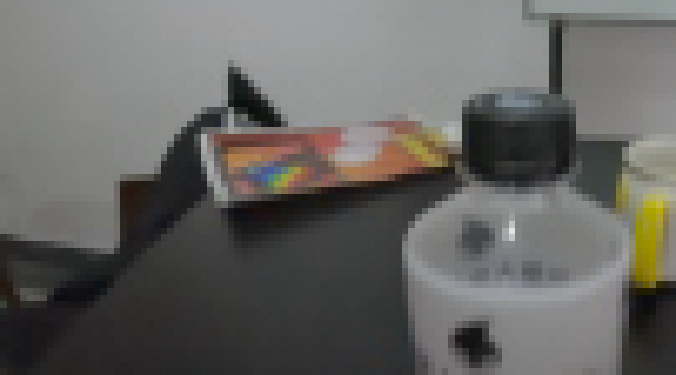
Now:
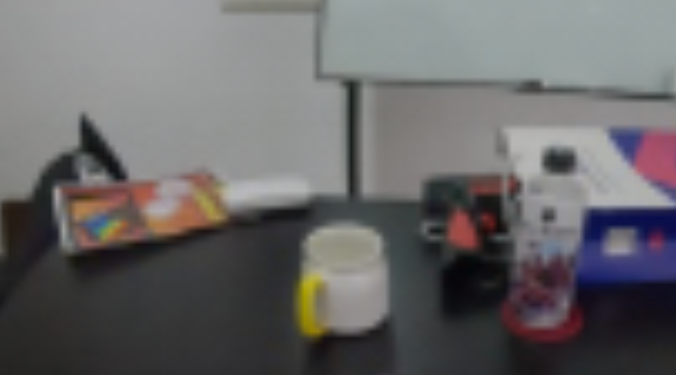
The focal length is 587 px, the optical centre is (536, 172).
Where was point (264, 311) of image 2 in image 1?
hidden
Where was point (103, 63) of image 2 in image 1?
[242, 36]
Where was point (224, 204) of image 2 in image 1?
[442, 147]
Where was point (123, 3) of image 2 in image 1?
out of view
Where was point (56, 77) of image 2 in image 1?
[185, 54]
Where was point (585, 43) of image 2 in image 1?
out of view
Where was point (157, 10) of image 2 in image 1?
out of view
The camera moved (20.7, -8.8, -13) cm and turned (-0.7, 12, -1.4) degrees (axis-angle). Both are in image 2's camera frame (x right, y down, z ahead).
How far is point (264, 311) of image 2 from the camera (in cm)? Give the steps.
Match in image 1: hidden, so can't triangulate
Estimated depth ≈ 57.1 cm
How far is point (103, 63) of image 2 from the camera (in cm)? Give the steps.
Match in image 1: (242, 36)
Lens distortion: too large to triangulate
Estimated depth ≈ 135.3 cm
